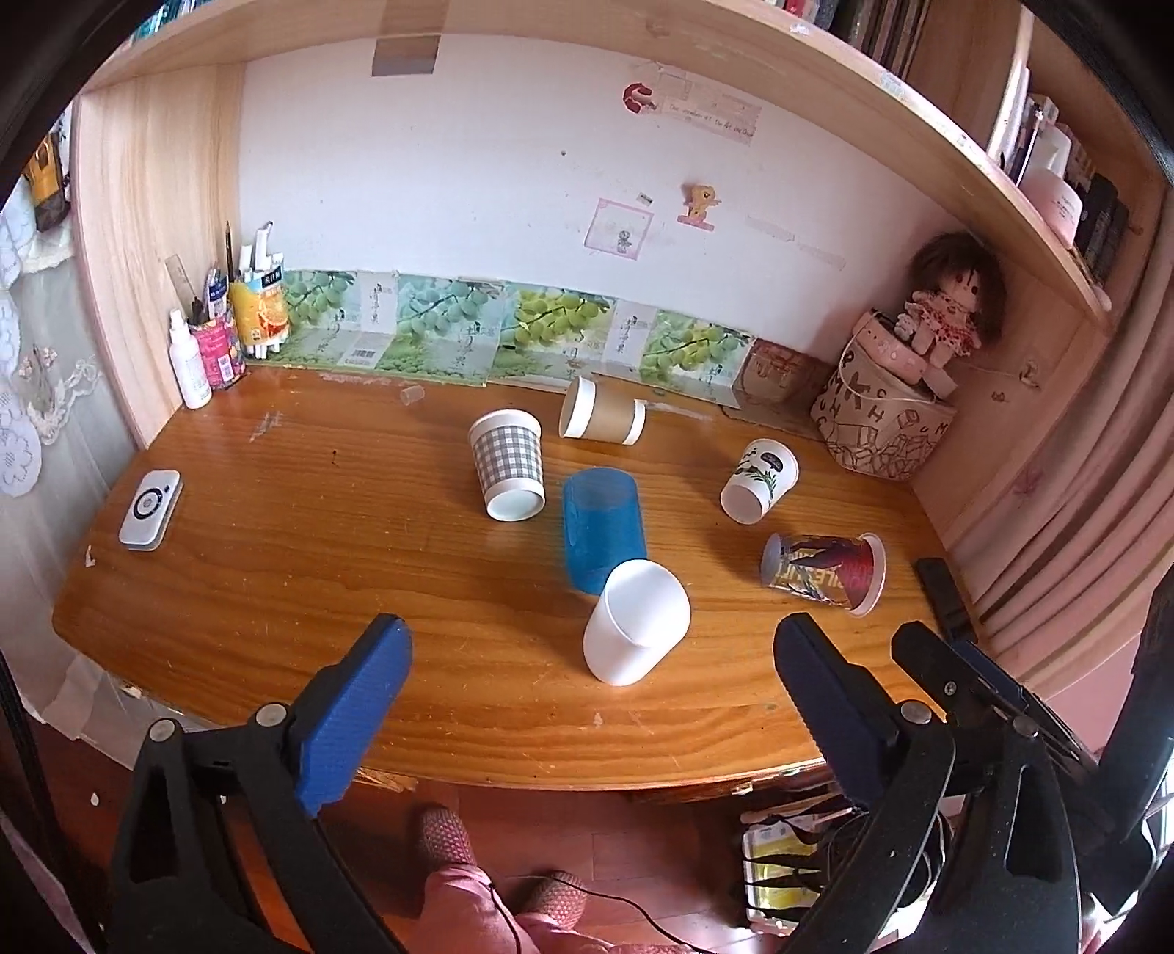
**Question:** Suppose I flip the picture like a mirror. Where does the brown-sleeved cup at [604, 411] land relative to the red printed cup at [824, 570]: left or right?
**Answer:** right

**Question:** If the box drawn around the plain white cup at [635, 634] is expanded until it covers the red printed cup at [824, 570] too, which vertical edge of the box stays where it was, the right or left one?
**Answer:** left

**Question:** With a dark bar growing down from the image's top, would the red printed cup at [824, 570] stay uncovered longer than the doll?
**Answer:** yes

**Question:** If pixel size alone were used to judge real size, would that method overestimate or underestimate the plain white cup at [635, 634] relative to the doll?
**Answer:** overestimate

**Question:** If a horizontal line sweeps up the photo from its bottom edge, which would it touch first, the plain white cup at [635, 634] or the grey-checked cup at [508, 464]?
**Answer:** the plain white cup

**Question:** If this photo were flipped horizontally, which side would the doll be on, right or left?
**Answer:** left

